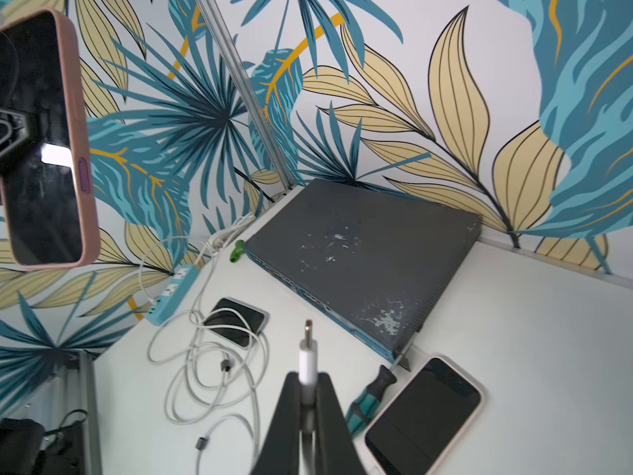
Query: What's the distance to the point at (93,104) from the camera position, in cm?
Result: Around 55.4 cm.
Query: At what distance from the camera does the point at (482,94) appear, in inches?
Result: I'd estimate 14.8 in.
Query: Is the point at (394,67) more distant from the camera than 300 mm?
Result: Yes.
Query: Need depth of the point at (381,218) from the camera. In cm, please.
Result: Estimated at 56.8 cm.
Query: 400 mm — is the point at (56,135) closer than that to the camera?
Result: Yes.
